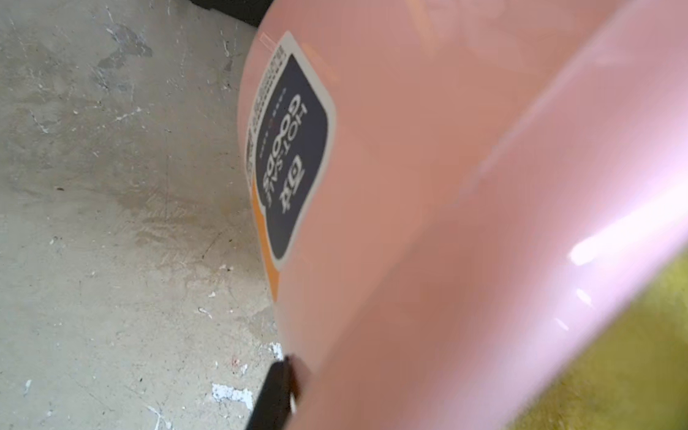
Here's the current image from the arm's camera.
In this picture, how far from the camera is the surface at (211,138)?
about 0.334 m

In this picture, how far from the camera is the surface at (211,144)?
about 0.333 m

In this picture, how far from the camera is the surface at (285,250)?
about 0.093 m

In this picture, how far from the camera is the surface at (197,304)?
about 0.303 m

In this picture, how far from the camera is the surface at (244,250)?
about 0.331 m

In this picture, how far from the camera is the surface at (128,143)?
about 0.296 m

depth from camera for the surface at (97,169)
about 0.282 m

